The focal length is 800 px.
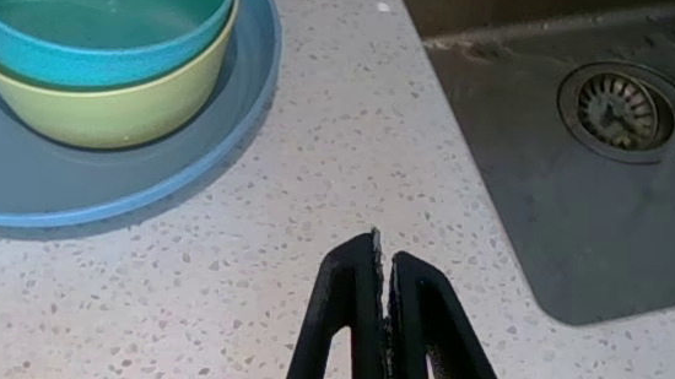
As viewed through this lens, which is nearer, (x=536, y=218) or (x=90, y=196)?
(x=90, y=196)

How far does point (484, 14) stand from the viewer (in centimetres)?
75.2

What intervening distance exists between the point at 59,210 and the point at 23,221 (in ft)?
0.070

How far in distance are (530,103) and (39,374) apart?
540mm

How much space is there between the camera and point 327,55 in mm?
410

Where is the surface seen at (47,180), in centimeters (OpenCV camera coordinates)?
(-12.3, -0.3, 34.1)

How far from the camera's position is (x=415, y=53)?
41.7cm

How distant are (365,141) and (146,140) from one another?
9.8 centimetres

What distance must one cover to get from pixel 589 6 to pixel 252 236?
551 mm

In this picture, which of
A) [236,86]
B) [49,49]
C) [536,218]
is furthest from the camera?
[536,218]

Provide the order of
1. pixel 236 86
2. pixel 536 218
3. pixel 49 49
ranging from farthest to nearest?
pixel 536 218, pixel 236 86, pixel 49 49

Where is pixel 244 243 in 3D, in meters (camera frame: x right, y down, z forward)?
(-0.038, 0.023, 0.335)

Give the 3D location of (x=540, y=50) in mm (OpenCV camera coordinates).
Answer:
(186, -124, 771)

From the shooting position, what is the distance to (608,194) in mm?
674

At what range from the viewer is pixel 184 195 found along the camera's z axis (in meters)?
0.349

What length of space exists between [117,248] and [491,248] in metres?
0.157

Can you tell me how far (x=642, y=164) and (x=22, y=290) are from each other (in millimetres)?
543

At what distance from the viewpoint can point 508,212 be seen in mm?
656

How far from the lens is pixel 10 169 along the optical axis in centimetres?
34.3

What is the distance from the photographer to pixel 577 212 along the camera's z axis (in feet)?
2.171

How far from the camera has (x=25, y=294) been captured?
1.027ft

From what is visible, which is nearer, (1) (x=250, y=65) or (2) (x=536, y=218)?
(1) (x=250, y=65)
